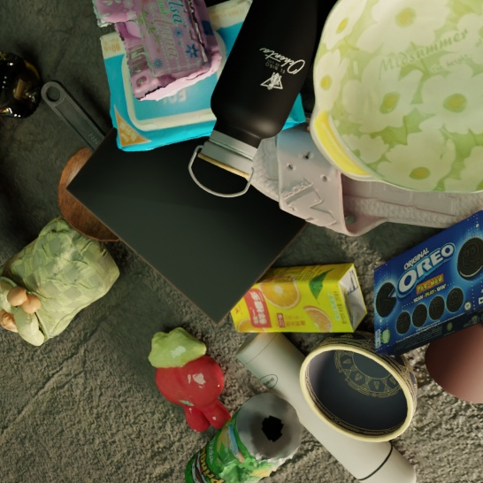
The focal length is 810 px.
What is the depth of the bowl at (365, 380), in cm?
79.5
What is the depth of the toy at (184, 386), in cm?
94.5
